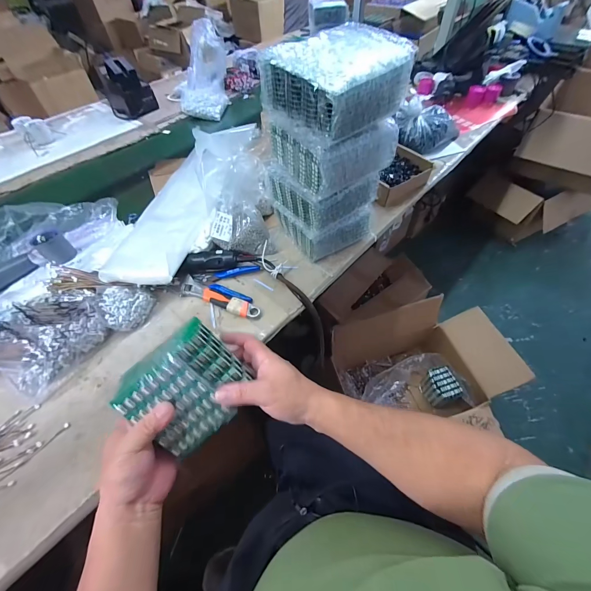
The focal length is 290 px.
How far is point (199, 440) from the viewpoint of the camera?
0.353m

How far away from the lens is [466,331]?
1006 millimetres

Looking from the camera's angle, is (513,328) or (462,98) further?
(513,328)

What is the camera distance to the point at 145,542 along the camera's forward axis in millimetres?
301

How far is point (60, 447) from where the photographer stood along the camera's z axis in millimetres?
406

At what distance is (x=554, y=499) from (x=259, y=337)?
393mm

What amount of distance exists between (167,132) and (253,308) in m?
0.819

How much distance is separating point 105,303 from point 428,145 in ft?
2.858

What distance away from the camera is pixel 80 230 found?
64.4cm

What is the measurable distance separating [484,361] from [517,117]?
1.076 meters

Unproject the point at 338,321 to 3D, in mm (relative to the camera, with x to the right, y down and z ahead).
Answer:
(163, 97, 1083)

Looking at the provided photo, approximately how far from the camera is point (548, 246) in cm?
150.1

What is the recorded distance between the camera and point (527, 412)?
3.448 ft

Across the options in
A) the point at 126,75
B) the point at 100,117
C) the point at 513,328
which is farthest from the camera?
the point at 513,328

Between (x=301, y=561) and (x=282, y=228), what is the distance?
21.74 inches

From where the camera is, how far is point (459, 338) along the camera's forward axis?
1015mm

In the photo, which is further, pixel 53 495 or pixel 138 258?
pixel 138 258

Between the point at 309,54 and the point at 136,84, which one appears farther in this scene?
the point at 136,84

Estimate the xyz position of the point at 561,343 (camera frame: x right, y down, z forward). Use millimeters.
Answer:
(1104, 198, 1192)

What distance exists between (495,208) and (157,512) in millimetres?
1780

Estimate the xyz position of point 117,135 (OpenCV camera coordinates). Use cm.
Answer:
(-58.6, -53.0, 94.9)

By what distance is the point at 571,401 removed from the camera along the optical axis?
103.8cm

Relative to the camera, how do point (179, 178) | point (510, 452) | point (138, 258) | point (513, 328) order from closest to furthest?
1. point (510, 452)
2. point (138, 258)
3. point (179, 178)
4. point (513, 328)
